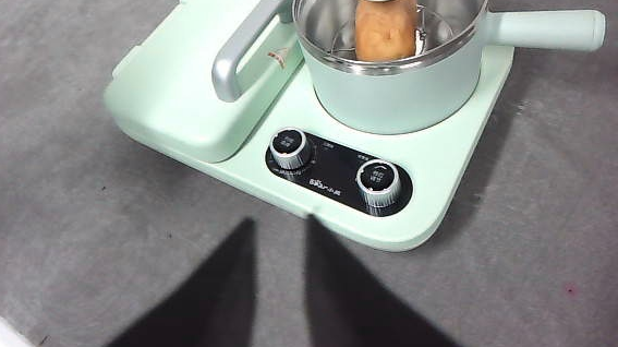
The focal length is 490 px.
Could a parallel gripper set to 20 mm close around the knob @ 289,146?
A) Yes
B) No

B

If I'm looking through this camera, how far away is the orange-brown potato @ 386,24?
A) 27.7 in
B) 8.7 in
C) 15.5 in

C

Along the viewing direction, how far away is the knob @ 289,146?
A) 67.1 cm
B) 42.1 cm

B

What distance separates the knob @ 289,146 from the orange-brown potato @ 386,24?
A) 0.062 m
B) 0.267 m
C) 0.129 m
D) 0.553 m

C

